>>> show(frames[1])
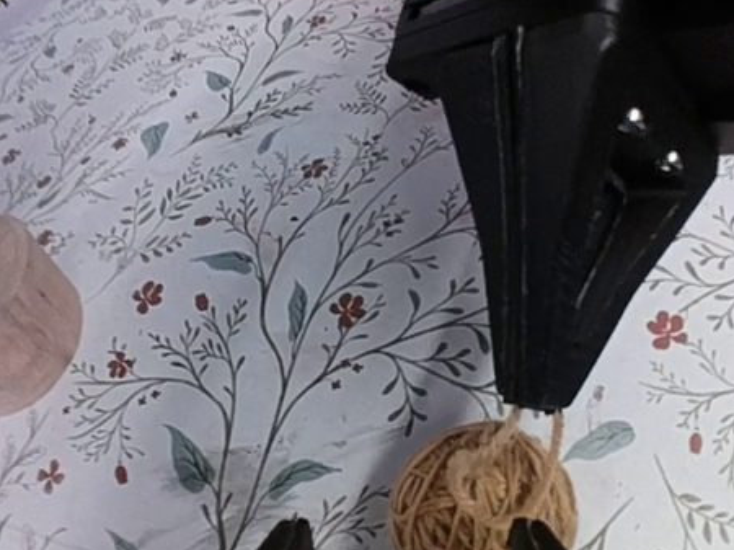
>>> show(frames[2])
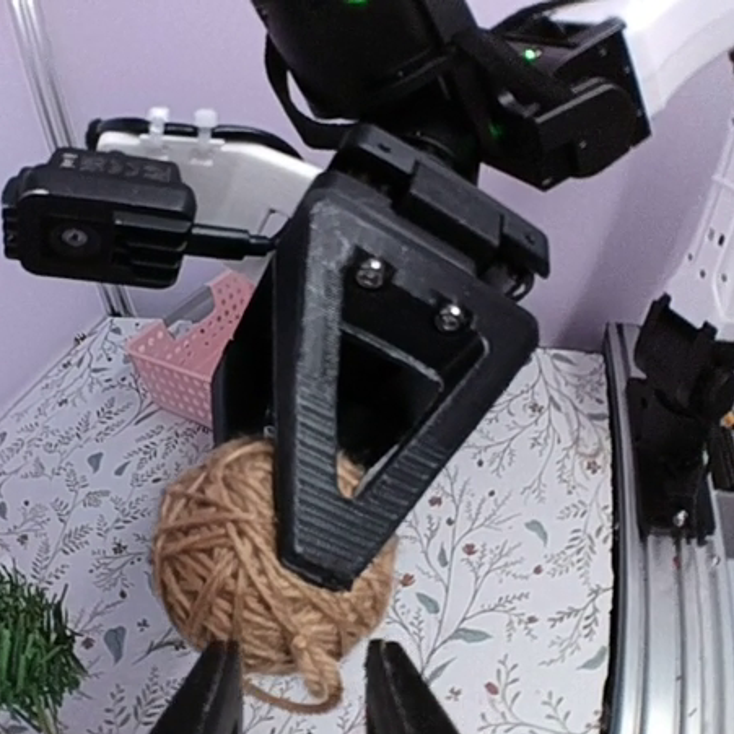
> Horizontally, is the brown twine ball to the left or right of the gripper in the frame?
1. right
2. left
2
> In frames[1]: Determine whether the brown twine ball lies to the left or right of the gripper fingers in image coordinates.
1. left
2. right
2
